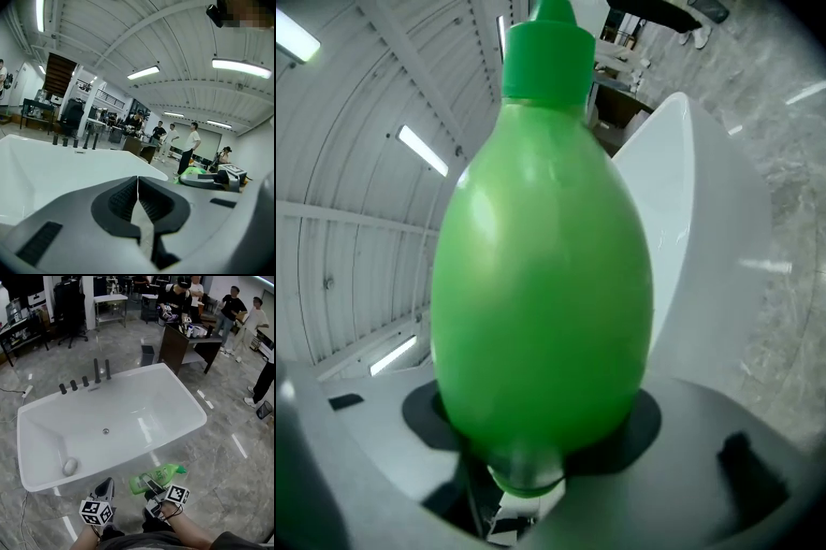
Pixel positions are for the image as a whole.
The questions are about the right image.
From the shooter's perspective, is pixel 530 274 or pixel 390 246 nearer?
pixel 530 274

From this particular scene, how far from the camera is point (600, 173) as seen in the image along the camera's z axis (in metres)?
0.081

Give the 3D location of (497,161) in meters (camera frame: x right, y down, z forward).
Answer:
(-0.028, -0.062, 0.075)

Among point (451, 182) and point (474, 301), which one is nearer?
point (474, 301)

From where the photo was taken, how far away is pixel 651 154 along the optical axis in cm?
45.9

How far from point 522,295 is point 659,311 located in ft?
1.221

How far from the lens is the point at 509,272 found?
0.072 meters

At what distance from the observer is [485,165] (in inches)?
2.94

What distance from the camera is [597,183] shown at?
0.080 metres

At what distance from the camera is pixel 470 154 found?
300.5cm

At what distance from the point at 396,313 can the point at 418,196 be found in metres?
2.147

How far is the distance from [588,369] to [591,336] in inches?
0.70

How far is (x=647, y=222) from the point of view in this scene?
45.3cm

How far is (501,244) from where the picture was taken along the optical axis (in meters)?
0.072

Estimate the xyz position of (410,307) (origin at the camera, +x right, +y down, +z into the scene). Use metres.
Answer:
(-2.796, 0.649, 2.516)

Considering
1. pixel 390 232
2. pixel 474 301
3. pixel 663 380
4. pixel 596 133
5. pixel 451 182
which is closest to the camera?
pixel 474 301

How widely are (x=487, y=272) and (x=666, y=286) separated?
39.2cm
